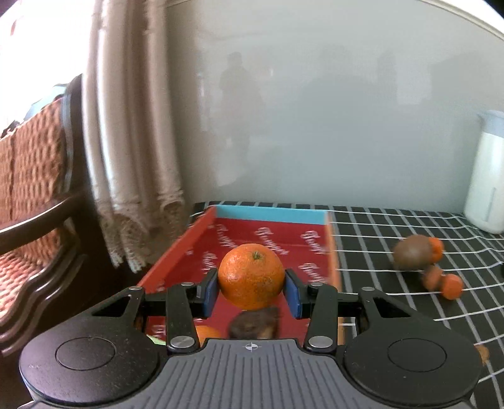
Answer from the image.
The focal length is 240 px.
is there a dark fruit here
yes
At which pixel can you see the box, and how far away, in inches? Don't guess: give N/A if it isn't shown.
x=185, y=249, 10.7 inches
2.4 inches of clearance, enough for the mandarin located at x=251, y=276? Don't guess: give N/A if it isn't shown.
yes
